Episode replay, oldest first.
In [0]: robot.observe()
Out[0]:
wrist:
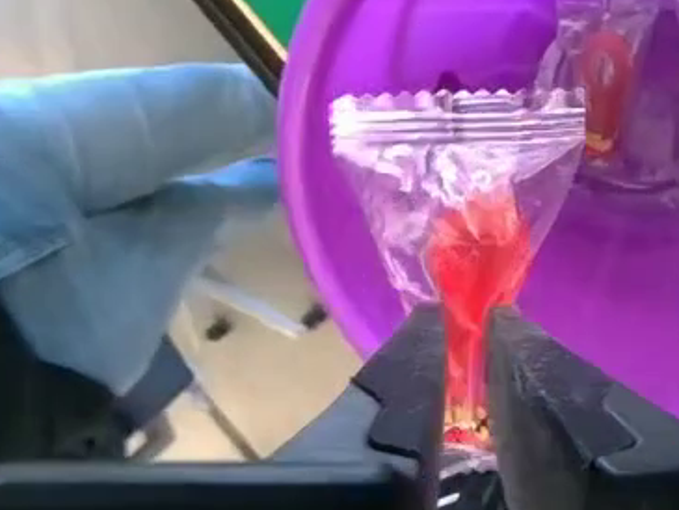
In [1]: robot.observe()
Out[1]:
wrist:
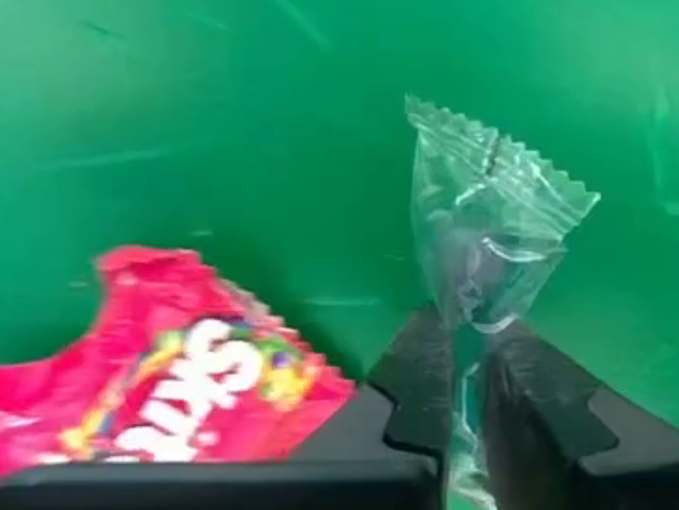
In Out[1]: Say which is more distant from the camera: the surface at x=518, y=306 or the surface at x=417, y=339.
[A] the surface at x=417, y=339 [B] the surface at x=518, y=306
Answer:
[B]
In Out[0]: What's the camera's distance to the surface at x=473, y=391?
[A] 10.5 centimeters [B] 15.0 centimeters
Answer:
[A]
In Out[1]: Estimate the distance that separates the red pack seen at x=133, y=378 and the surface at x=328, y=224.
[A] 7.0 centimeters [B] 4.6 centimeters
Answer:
[B]
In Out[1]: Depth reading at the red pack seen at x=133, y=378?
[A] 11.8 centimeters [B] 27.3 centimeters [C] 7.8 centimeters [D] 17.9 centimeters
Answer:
[A]
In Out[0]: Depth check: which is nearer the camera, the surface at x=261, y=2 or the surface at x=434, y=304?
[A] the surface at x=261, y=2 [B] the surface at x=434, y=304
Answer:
[B]
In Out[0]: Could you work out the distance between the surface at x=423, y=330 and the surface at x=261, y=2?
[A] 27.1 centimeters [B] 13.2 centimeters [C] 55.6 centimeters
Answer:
[A]
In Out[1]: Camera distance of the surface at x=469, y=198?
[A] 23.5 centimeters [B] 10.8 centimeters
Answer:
[B]
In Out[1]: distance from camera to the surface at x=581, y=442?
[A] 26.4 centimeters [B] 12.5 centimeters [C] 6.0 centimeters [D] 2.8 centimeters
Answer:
[C]
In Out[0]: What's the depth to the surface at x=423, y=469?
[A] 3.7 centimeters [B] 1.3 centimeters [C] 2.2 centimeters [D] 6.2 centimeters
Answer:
[D]
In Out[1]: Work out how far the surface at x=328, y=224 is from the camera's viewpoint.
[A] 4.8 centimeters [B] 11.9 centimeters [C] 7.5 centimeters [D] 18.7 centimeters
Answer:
[B]
